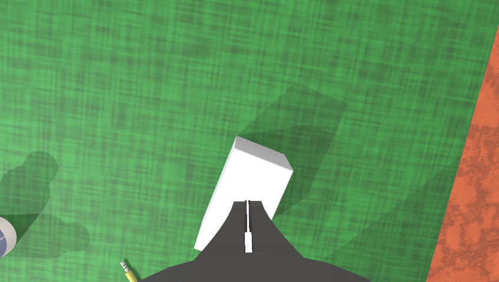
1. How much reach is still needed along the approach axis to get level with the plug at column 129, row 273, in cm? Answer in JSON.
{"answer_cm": 18.5}
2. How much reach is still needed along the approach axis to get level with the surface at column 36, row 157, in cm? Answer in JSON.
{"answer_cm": 19.3}
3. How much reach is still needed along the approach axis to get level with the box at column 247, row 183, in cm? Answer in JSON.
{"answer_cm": 12.5}
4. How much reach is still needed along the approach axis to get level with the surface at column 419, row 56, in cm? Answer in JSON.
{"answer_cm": 19.4}
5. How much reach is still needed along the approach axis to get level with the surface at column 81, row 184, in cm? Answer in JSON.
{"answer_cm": 19.3}
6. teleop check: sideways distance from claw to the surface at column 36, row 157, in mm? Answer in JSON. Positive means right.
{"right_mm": -227}
